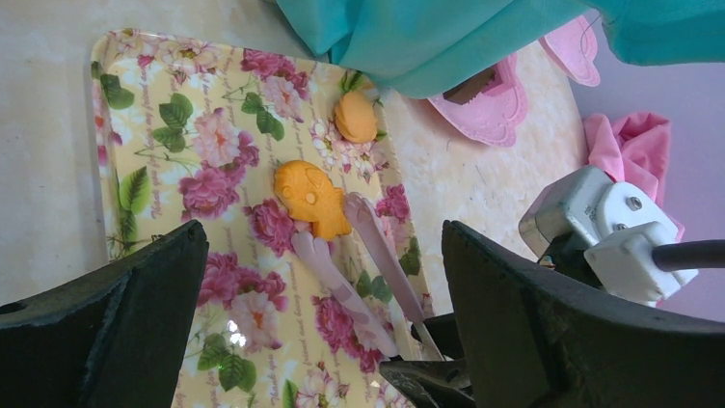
in this photo, which way does the orange snack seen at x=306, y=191 have to slide to end up at the teal cloth seen at x=416, y=13: right or left?
right

Determine if the teal cloth seen at x=416, y=13 sits right or left of the floral tray seen at x=212, y=111 in the picture.
right

To put the floral tray seen at x=212, y=111 at the orange snack, which way in the frame must it move? Answer with up or down.
down

To be placed on the teal cloth seen at x=416, y=13, does the orange snack have to go down or up in the frame?
up

